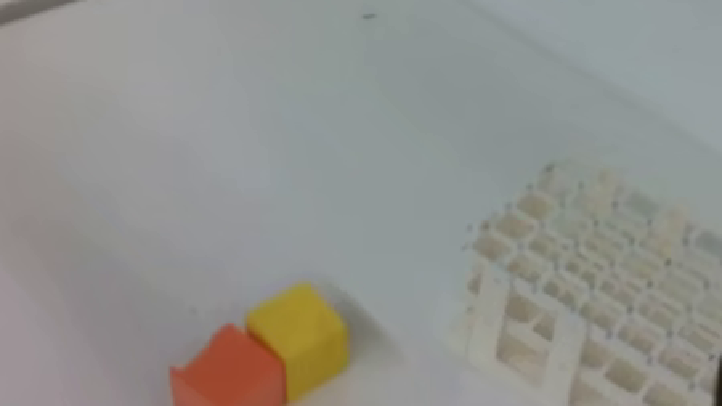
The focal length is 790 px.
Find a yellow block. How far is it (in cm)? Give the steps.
Location: (296, 323)
Edge pixels: (275, 353), (339, 317)
Size in the image = √((339 − 275)² + (353 − 317)²) = 73 px
True size ≈ 3.9 cm
Depth = focal length × true size ÷ size in the image = 790 × 3.9 ÷ 73 = 42.2 cm
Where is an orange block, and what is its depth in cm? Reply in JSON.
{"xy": [231, 390], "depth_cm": 40.3}
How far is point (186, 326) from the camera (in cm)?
47.3
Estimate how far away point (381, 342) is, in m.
0.470
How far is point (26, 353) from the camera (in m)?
0.455
